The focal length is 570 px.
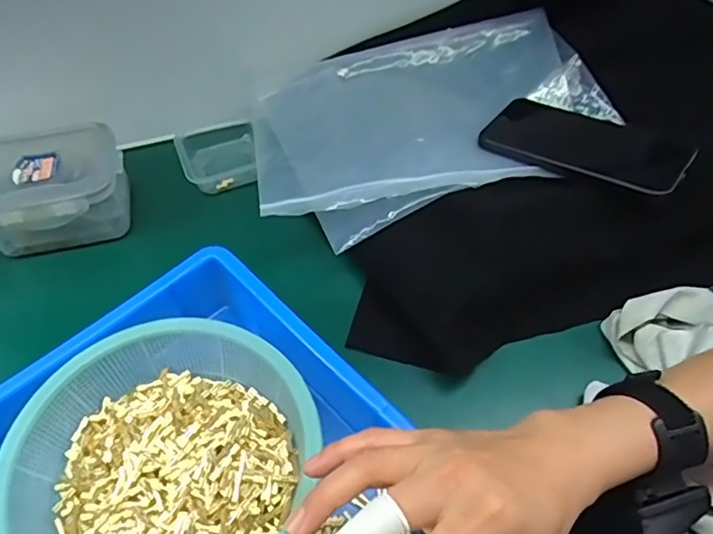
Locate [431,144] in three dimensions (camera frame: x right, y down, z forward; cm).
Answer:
(6.5, -10.6, 50.1)

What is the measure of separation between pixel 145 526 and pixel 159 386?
10.6cm

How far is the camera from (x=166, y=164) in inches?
21.59

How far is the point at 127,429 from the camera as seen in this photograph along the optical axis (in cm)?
36.7

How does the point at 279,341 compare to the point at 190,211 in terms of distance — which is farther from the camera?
the point at 190,211

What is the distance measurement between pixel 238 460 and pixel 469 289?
218mm

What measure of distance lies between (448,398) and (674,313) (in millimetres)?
188

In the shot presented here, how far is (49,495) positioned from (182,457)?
0.306 ft

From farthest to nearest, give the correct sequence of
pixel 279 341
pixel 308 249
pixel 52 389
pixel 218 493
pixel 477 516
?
pixel 308 249 → pixel 279 341 → pixel 52 389 → pixel 218 493 → pixel 477 516

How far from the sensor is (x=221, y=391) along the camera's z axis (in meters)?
0.40

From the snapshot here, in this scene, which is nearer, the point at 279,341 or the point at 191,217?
the point at 279,341

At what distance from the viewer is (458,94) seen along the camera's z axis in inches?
21.12

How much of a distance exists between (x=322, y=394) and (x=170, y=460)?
11.6 centimetres

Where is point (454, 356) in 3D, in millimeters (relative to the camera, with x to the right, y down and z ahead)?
(76, 69, 440)

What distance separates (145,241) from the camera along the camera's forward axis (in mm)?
549

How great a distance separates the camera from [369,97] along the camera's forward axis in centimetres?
53.2

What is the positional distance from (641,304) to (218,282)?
32.7 cm

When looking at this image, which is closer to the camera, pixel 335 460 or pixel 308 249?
pixel 335 460

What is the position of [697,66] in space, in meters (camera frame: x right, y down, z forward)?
(0.406, -0.238, 0.689)

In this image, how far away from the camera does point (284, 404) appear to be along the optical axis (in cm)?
38.1

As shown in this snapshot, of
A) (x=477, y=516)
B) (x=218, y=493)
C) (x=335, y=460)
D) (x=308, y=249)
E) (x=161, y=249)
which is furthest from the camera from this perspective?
(x=161, y=249)

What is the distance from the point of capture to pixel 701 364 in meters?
0.36

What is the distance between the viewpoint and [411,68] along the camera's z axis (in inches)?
21.61
